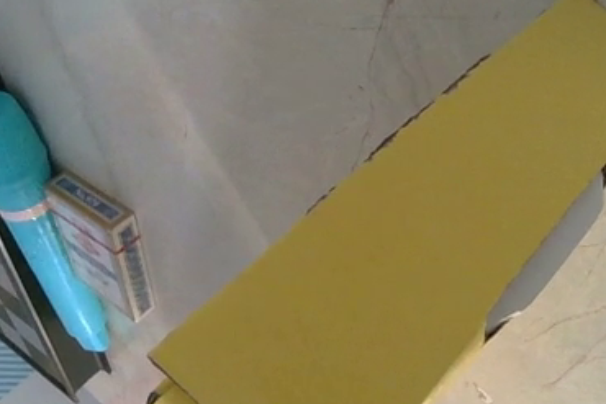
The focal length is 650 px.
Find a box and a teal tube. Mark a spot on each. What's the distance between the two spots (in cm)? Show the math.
Box: pixel (97, 226), depth ≈ 36.0 cm
Teal tube: pixel (2, 149), depth ≈ 34.9 cm
Offset in the image plane ≈ 6.4 cm
Depth offset = 36.0 − 34.9 = 1.1 cm
Distance = √(offset in the image plane² + depth offset²) = √(6.4² + 1.1²) = 6.5 cm
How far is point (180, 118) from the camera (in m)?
0.28
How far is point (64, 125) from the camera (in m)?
0.35
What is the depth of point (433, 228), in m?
0.10
